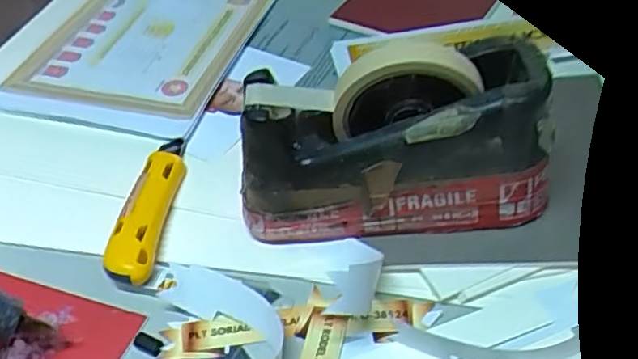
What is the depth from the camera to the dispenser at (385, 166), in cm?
41.6
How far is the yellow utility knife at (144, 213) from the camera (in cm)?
47.4
